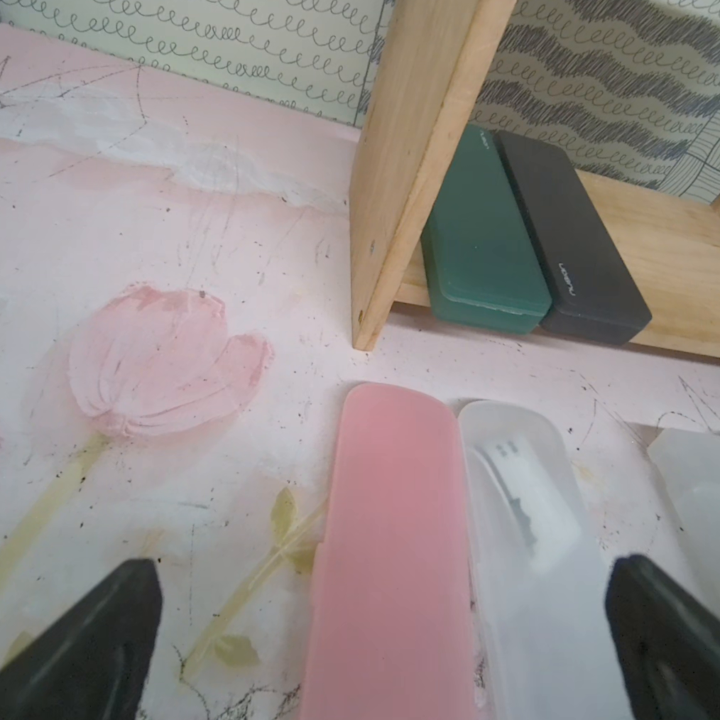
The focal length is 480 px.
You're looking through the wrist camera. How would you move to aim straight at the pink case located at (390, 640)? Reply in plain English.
Lining the jaws up with the pink case located at (390, 640) requires a translation of 0.1 inches to the right and 5.2 inches down.
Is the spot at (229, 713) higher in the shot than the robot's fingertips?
No.
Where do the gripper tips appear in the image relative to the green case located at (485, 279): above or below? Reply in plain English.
In the image, the gripper tips are below the green case located at (485, 279).
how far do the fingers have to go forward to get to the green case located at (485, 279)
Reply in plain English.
Looking down the gripper's axis, the fingertips are behind the green case located at (485, 279) by 7.7 inches.
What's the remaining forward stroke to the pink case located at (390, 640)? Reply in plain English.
Along the gripper's pointing direction, the pink case located at (390, 640) lies ahead of the fingertips by 2.6 inches.
